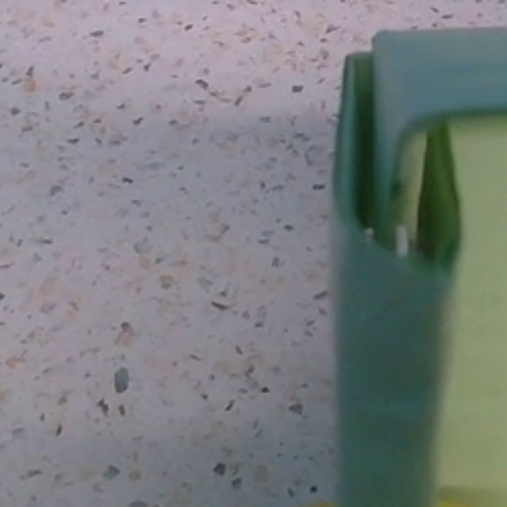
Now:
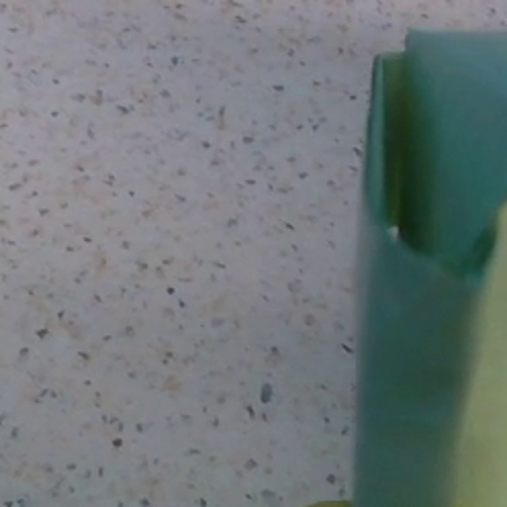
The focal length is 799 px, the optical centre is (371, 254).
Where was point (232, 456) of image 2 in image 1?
[84, 468]
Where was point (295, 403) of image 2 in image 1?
[160, 385]
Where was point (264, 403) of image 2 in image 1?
[120, 393]
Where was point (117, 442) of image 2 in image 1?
out of view
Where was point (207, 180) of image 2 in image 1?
[19, 149]
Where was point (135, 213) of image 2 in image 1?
out of view
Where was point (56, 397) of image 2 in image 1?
out of view
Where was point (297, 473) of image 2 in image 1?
[174, 471]
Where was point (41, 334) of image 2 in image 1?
out of view
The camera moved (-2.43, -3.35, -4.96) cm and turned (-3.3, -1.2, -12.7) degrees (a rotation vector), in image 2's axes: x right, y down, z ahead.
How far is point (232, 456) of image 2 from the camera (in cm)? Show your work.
Match in image 1: (84, 468)
Lens distortion: small
Without the rotation = (84, 468) rotated by (3.3, 1.2, 12.7) degrees = (72, 354)
Parallax in x = 72 - 232 = -160 px
Pixels from centre = 72 - 371 = -299 px
Depth = (focal length × move right - pixels from centre × move ahead) / parallax = (799 × (-2.43) - (-299) × (-4.96)) / (-160) = (-1941.57 - 1483.04) / (-160) = -3424.61 / (-160) = 21.4 cm
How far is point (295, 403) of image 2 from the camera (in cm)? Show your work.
Match in image 1: (160, 385)
Lens distortion: small
Without the rotation = (160, 385) rotated by (3.3, 1.2, 12.7) degrees = (161, 291)
Parallax in x = 161 - 295 = -134 px
Pixels from centre = 161 - 371 = -210 px
Depth = (focal length × move right - pixels from centre × move ahead) / parallax = (799 × (-2.43) - (-210) × (-4.96)) / (-134) = (-1941.57 - 1041.6) / (-134) = -2983.17 / (-134) = 22.3 cm
